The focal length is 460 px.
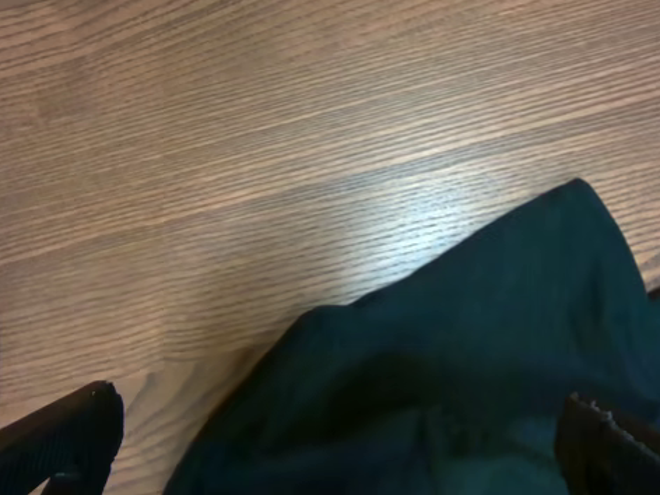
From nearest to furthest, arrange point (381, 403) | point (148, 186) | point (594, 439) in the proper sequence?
point (594, 439) → point (381, 403) → point (148, 186)

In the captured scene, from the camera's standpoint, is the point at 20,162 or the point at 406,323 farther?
the point at 20,162

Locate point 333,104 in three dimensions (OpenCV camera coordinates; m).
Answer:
(0.002, -0.091, 0.290)

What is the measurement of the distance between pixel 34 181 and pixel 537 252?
1.055 feet

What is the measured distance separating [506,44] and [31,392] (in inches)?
14.60

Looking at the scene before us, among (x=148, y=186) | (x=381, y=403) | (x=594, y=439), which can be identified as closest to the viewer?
(x=594, y=439)

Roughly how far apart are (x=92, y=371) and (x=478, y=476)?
0.24 m

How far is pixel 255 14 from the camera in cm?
29.7

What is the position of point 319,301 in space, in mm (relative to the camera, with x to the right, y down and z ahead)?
(-6, 33, 280)

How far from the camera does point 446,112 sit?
0.29m

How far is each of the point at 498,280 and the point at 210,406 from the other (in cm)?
19.2

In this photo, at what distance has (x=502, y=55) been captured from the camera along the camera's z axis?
0.29m

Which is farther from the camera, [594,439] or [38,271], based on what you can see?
[38,271]

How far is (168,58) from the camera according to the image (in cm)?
29.8

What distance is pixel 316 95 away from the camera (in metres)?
0.29

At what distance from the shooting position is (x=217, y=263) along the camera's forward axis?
0.934 feet

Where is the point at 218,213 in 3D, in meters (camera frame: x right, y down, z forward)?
(-0.070, -0.022, 0.287)

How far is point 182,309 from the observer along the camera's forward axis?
0.930 feet

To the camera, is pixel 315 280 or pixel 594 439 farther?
pixel 315 280

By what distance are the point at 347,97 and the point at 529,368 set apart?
20.2cm

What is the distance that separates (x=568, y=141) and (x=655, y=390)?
0.16 metres

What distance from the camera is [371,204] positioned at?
28.3 cm

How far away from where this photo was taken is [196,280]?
284mm
